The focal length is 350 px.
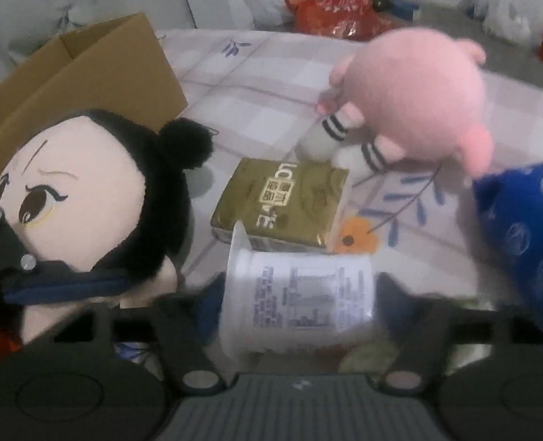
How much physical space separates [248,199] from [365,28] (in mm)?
1163

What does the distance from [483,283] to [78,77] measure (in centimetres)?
33.0

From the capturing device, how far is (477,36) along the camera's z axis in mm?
1014

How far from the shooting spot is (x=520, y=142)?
0.661 feet

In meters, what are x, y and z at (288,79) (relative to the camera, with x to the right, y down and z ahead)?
(0.015, -0.142, 0.328)

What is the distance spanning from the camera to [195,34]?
48.2 cm

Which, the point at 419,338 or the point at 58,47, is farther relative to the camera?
the point at 58,47

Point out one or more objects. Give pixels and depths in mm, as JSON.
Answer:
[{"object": "black-haired doll", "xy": [76, 193], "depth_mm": 144}, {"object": "white cup", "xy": [297, 285], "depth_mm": 139}, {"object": "pink plush", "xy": [416, 101], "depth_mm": 187}, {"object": "cardboard box", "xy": [90, 69], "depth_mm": 245}, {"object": "gold pack", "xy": [288, 203], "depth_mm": 199}]

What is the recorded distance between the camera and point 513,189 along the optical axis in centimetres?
14.4

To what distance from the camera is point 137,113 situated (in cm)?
30.1

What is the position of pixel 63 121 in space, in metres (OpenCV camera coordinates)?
(-0.129, -0.059, 0.178)

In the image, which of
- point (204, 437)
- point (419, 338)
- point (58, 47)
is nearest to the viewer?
point (204, 437)

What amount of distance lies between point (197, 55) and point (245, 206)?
0.322 meters

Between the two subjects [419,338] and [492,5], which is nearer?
[419,338]

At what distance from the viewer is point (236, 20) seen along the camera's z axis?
132.1cm

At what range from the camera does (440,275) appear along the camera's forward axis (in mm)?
173

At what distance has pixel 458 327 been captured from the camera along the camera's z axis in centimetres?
7.8

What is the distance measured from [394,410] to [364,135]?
0.201m
